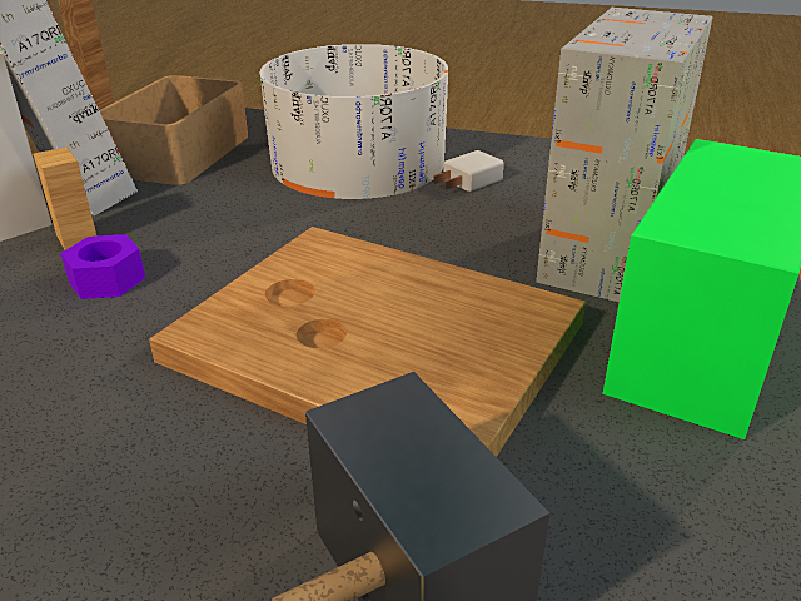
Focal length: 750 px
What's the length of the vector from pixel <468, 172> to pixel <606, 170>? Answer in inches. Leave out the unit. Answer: 6.5
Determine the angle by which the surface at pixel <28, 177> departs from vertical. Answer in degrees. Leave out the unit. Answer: 0
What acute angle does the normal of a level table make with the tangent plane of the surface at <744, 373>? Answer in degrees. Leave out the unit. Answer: 0
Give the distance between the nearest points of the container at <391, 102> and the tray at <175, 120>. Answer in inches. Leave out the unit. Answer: 1.6
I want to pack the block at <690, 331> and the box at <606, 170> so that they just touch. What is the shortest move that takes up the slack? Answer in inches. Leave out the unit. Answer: 0.3
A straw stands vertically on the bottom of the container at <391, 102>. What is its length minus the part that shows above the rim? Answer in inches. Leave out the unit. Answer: 2.8
